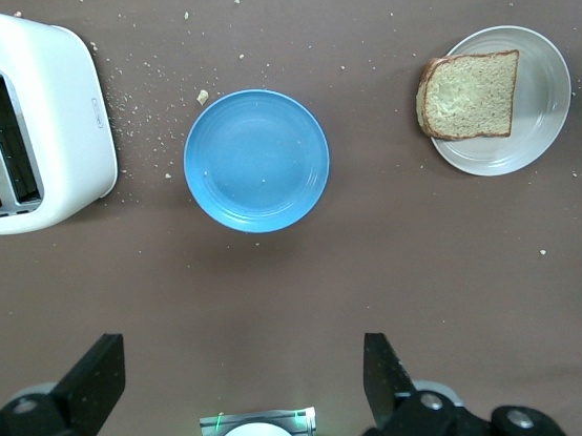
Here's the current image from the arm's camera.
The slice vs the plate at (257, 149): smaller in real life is the slice.
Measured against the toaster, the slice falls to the right in the image.
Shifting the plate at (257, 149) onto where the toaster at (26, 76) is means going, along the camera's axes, 21.8 centimeters to the left, 5.5 centimeters up and 17.9 centimeters back.
